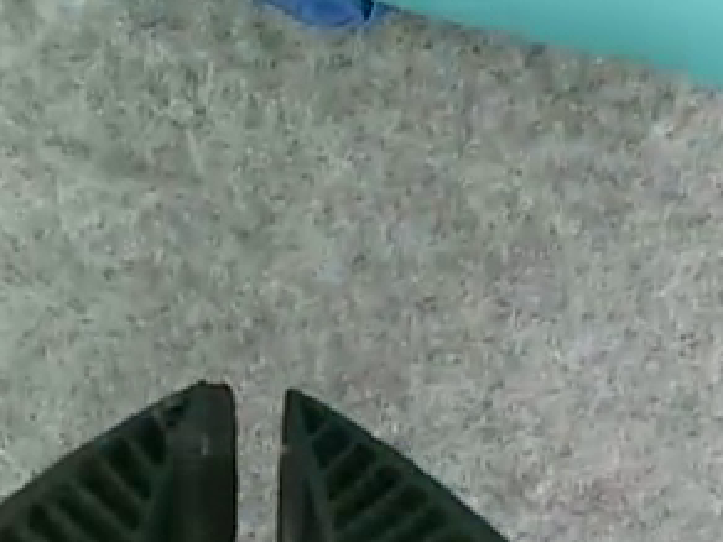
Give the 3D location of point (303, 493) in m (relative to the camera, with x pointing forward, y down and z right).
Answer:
(0.119, 0.024, -0.006)

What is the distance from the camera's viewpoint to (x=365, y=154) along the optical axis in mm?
225

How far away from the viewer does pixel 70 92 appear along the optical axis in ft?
0.709

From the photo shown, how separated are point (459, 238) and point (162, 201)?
61mm

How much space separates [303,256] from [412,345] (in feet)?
0.100

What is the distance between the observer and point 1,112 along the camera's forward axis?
21.6 centimetres

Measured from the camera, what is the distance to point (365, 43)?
219mm

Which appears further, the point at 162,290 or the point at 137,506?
the point at 162,290

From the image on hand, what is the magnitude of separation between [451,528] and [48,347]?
0.466 ft

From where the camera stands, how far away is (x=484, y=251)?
23.4cm

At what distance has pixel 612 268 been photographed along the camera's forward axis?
0.238 metres

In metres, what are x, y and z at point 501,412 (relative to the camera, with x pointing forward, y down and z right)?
(0.245, 0.030, 0.030)

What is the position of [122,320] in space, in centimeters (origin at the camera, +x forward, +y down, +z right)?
(23.1, 1.0, -5.0)

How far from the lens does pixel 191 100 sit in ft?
0.718

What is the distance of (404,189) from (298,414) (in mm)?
104

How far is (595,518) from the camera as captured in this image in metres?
0.254

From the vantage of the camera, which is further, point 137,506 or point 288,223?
point 288,223

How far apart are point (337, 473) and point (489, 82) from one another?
0.123 metres

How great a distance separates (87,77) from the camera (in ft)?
0.707

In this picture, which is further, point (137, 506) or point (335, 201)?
point (335, 201)

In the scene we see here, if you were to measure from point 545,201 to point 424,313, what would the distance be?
0.034 m
